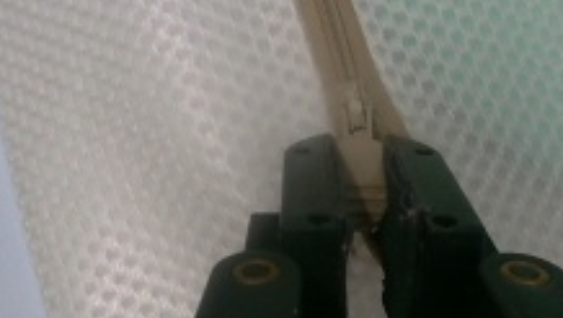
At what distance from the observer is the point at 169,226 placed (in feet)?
0.436

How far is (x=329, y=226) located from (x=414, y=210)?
0.041ft

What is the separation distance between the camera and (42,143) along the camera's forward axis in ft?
0.456

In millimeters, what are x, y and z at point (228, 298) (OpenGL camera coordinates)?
(-6, -16, -65)

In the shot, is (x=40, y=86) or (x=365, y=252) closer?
(x=365, y=252)

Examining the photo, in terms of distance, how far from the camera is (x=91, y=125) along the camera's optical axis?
0.139 meters

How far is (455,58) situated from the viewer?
138 millimetres

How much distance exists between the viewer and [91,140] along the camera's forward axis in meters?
0.138

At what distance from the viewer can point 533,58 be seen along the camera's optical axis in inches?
5.45

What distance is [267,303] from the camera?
64mm

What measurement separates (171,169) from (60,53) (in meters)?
0.042

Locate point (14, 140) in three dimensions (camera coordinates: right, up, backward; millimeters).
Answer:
(-65, 4, -139)

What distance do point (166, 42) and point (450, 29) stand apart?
7.1 centimetres

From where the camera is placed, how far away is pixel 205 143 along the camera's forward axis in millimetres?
135

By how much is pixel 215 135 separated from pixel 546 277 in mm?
86

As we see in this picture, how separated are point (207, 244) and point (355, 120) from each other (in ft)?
0.144

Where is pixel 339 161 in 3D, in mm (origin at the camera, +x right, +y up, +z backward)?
(10, 0, -100)

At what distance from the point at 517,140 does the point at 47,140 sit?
0.377ft

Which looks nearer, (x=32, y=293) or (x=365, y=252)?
(x=365, y=252)

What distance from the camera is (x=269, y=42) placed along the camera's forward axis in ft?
0.437
